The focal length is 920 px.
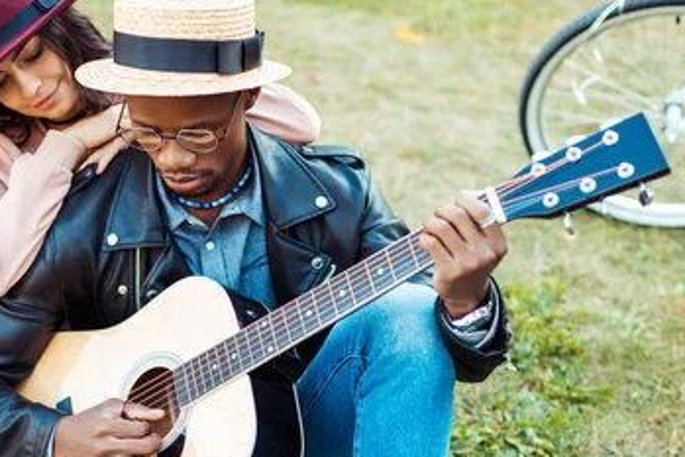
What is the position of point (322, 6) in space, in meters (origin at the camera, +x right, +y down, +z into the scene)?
(-0.14, -1.51, 6.36)

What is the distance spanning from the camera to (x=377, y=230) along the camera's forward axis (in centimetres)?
229

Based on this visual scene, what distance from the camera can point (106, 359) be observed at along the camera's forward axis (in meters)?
2.23

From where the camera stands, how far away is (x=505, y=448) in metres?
2.97

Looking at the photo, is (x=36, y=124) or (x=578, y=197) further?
(x=36, y=124)

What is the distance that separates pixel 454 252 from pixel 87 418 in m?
0.96

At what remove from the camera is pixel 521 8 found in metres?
6.38

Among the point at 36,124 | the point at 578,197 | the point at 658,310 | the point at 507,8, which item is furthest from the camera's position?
the point at 507,8

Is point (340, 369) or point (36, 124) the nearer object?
point (340, 369)

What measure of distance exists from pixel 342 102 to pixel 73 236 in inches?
124

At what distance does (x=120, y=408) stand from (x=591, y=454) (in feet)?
5.26

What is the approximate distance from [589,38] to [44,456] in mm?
2992

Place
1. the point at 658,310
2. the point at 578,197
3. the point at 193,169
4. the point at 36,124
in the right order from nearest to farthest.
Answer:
the point at 578,197 → the point at 193,169 → the point at 36,124 → the point at 658,310

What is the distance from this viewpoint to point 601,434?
3.06 meters

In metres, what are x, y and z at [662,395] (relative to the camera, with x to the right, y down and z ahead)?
(1.09, 0.57, 3.26)

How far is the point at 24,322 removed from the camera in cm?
220

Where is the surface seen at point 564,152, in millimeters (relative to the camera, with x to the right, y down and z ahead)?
(388, -134, 1678)

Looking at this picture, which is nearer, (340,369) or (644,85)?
(340,369)

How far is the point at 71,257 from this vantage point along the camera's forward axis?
86.3 inches

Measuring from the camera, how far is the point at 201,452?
201 centimetres

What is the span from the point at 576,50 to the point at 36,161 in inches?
105

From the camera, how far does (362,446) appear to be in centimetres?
203

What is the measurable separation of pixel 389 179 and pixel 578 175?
2806mm
